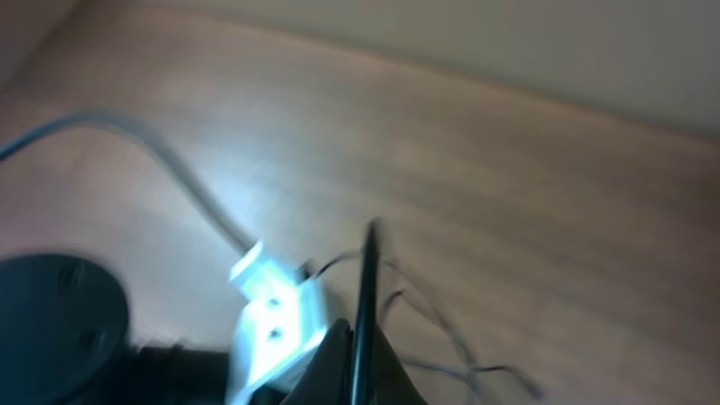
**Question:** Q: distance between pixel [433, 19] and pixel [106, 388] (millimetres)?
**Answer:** Roughly 542 millimetres

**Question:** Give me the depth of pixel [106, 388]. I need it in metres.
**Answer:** Roughly 0.142 metres

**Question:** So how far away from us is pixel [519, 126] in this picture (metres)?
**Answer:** Roughly 0.534 metres

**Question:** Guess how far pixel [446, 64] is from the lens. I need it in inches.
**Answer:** Roughly 22.9 inches

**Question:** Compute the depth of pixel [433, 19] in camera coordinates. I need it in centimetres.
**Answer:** Roughly 51.6 centimetres

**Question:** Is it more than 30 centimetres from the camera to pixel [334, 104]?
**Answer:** Yes

